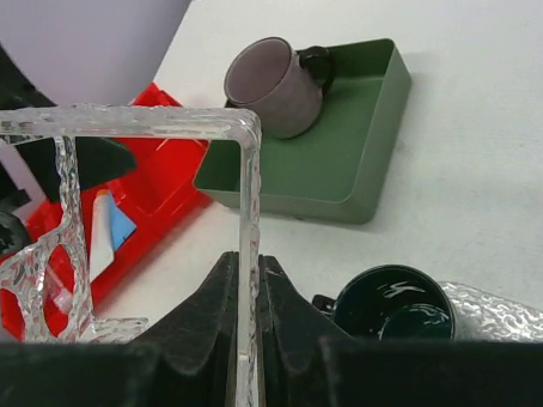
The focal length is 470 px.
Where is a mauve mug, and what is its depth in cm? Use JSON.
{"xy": [261, 81], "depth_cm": 57.2}
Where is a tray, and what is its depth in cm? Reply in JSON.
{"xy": [324, 175], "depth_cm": 51.6}
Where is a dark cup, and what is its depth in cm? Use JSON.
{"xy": [394, 301], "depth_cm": 38.2}
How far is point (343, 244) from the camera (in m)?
0.47
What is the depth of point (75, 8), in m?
0.75
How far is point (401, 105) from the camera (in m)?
0.48
